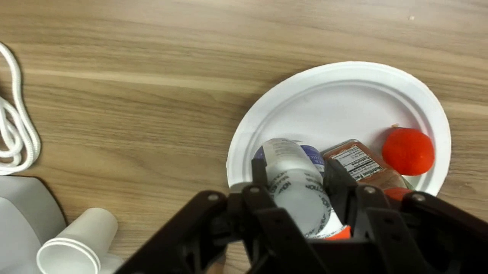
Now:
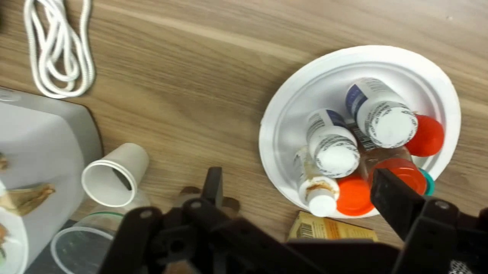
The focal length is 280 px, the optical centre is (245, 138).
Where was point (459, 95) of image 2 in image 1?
[442, 100]
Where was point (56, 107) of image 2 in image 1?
[2, 186]
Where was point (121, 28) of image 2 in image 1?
[57, 90]
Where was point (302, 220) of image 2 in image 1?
hidden
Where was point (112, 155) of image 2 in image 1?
[70, 229]
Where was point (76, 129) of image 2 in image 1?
[25, 207]
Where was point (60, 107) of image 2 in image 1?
[7, 186]
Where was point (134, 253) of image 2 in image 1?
on the gripper
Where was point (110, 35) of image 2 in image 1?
[48, 100]
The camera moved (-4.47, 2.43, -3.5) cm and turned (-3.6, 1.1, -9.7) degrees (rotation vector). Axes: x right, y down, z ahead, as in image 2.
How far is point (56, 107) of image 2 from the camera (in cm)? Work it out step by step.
Same point in image 1: (2, 186)
Lens distortion: small
Without the rotation = (2, 186) rotated by (3.6, -1.1, 9.7) degrees = (-10, 126)
Disparity in x = -10 − 56 = -66 px
Pixels from centre = -10 − 245 = -255 px
Depth = (focal length × move right − pixels from centre × move ahead) ÷ disparity = (280 × (-4.47) − (-255) × (-3.5)) ÷ (-66) = (-1251.6 − 892.5) ÷ (-66) = -2144.1 ÷ (-66) = 32.5 cm
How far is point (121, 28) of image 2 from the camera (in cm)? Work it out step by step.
Same point in image 1: (57, 90)
Lens distortion: small
Without the rotation = (57, 90) rotated by (3.6, -1.1, 9.7) degrees = (59, 38)
Disparity in x = 59 − 121 = -62 px
Pixels from centre = 59 − 245 = -186 px
Depth = (focal length × move right − pixels from centre × move ahead) ÷ disparity = (280 × (-4.47) − (-186) × (-3.5)) ÷ (-62) = (-1251.6 − 651) ÷ (-62) = -1902.6 ÷ (-62) = 30.7 cm
